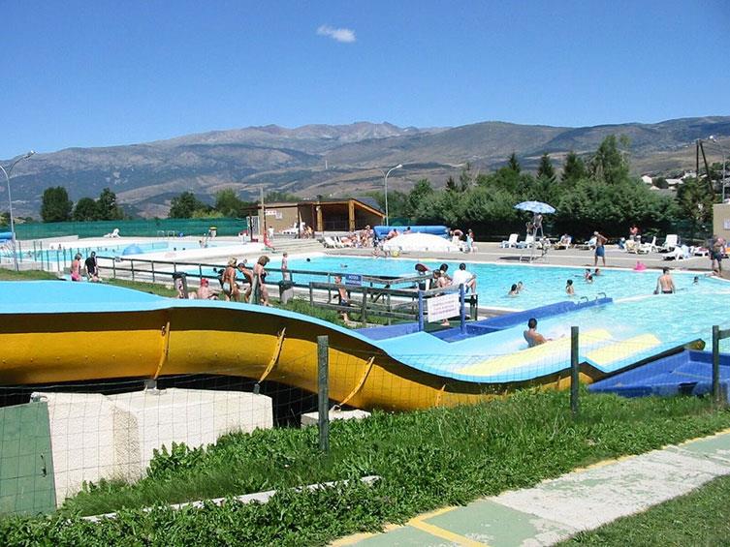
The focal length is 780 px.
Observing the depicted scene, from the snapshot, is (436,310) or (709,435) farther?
(436,310)

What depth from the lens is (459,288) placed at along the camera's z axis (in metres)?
16.5

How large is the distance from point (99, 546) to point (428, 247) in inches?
1513

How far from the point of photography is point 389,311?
648 inches

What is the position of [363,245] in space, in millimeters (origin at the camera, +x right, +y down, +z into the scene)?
(-120, -1738, 48406)

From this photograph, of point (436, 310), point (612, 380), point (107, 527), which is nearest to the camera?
point (107, 527)

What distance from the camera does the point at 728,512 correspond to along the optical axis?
531 centimetres

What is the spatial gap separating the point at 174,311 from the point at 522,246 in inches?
1465

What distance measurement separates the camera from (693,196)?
4712 cm

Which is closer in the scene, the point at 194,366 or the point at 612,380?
the point at 194,366

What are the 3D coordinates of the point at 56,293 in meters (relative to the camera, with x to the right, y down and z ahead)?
(-3.30, 0.22, 8.39)

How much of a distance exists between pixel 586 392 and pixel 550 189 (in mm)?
42463

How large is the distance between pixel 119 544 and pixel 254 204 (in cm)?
6788

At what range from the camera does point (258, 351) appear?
8.02 meters

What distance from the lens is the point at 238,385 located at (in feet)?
27.2

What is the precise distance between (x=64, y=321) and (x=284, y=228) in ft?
188

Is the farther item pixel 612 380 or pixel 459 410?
pixel 612 380

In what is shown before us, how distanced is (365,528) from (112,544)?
5.10 feet

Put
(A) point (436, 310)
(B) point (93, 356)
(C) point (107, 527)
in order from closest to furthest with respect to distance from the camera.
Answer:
(C) point (107, 527)
(B) point (93, 356)
(A) point (436, 310)

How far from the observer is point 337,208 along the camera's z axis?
65.8 meters

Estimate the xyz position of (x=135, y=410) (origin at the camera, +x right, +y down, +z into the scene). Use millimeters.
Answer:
(-2056, 1223, 7004)

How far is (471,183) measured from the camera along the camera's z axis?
7950 cm

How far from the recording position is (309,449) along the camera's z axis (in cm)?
634
